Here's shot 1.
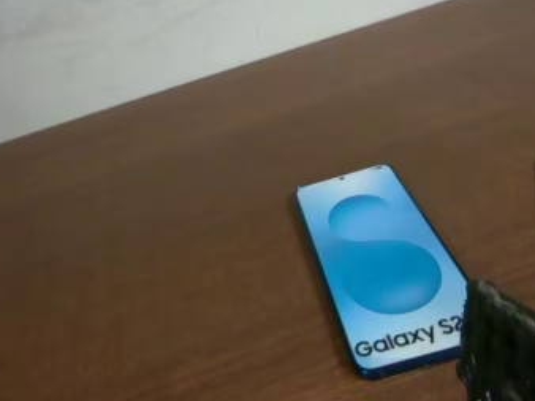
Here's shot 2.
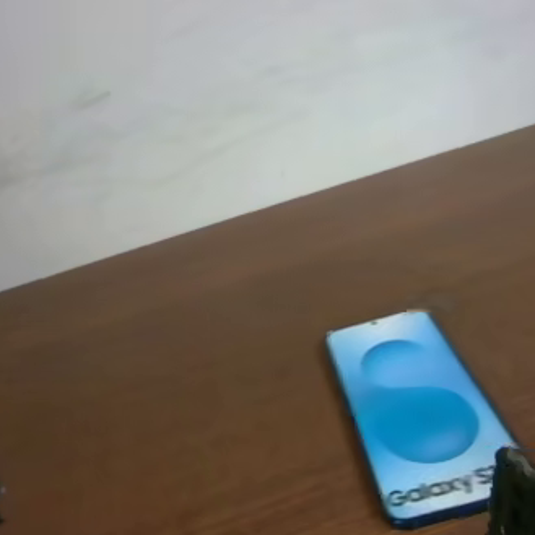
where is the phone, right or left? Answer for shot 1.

right

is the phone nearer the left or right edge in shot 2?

right

